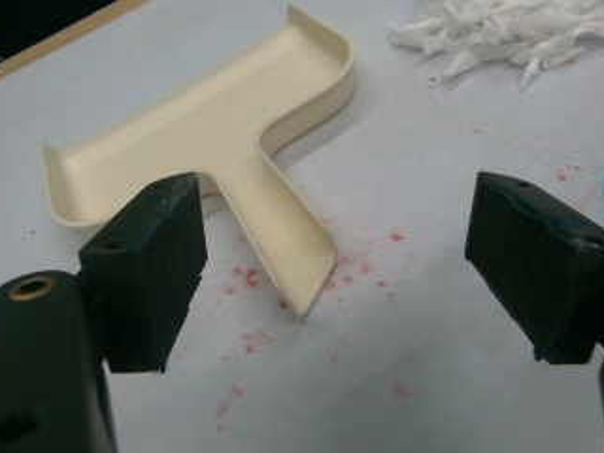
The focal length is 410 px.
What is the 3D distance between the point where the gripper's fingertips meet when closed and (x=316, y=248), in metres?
0.06

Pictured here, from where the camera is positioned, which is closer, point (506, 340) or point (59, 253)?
point (506, 340)

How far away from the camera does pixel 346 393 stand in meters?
0.13

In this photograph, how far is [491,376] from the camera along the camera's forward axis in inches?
4.94

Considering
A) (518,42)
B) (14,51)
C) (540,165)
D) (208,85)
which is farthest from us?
(14,51)

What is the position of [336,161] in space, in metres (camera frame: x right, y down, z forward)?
(0.017, -0.031, 0.194)

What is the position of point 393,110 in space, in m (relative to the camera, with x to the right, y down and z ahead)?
(0.046, -0.058, 0.203)

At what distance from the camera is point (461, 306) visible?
140mm

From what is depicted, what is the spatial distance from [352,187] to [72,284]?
0.13 metres

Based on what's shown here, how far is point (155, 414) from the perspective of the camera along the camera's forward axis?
0.484 feet

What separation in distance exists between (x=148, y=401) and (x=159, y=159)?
13.1 cm

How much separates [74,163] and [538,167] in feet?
0.82

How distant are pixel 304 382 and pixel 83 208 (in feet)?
0.52

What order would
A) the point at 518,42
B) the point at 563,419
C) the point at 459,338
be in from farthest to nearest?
1. the point at 518,42
2. the point at 459,338
3. the point at 563,419

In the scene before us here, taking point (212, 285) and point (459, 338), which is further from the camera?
point (212, 285)

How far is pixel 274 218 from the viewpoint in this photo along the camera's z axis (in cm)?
18.4

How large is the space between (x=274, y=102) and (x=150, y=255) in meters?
0.17

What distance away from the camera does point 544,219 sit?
7.6cm

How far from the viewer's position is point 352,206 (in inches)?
6.95

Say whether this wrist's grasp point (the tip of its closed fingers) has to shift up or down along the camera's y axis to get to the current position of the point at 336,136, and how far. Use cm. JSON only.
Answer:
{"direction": "up", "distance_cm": 4.0}

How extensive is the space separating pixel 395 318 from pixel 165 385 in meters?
0.09

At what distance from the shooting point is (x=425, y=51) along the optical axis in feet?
0.73

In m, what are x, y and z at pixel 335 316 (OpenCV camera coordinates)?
(0.012, 0.033, 0.150)

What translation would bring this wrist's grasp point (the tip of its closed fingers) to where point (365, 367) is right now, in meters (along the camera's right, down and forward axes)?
(0.013, 0.052, 0.030)

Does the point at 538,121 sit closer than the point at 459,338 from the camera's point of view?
No

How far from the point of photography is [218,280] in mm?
173

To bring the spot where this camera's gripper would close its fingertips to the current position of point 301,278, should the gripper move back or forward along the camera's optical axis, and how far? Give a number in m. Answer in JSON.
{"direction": "forward", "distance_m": 0.056}
